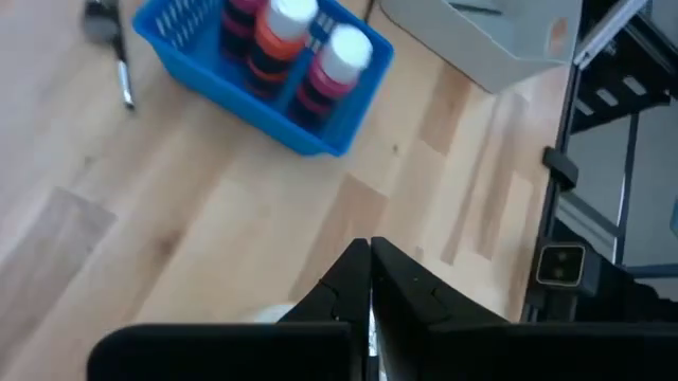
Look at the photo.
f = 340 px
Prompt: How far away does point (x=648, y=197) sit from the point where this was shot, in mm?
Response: approx. 2088mm

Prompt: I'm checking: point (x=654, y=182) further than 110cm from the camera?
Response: yes

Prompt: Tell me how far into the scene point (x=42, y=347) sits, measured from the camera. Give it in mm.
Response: approx. 199mm

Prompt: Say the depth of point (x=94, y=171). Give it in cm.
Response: approx. 22.7cm

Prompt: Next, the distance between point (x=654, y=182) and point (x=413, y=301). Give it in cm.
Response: approx. 286.8cm

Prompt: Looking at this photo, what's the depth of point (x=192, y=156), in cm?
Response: approx. 25.4cm

